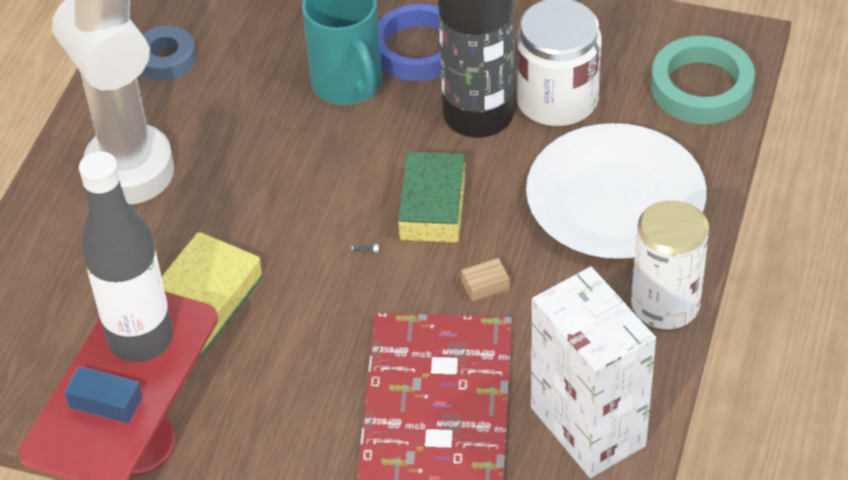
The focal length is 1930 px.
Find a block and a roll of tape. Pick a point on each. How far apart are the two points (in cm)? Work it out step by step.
Block: pixel (485, 279), depth ≈ 188.5 cm
Roll of tape: pixel (702, 105), depth ≈ 201.6 cm
Gap in the image plane ≈ 29.2 cm
Depth gap = 201.6 - 188.5 = 13.1 cm
Straight-line distance = √(gap in the image plane² + depth gap²) = √(29.2² + 13.1²) = 32.0 cm
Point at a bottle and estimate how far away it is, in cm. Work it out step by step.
Location: (122, 266)
Edge pixels: (86, 265), (154, 248)
Size in the image = √((154 - 86)² + (265 - 248)²) = 70 px
Real size ≈ 6.0 cm
Distance = focal length × real size / size in the image = 1930 × 6.0 / 70 = 165.4 cm
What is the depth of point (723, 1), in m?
3.20
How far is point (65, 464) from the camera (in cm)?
166.5
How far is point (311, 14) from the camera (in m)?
2.04
